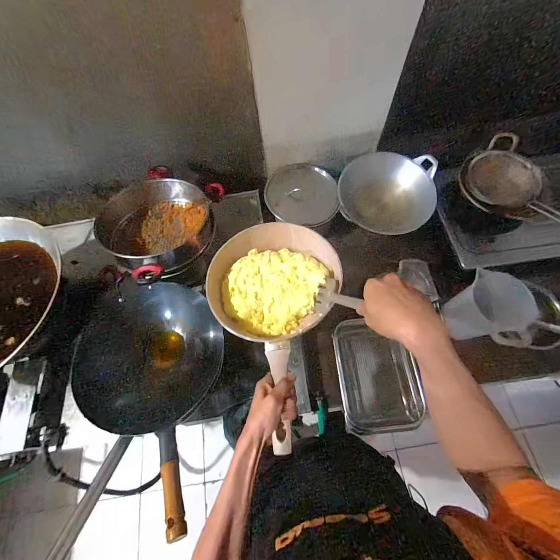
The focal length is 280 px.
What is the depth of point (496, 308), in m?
0.711
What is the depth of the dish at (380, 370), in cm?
80.3
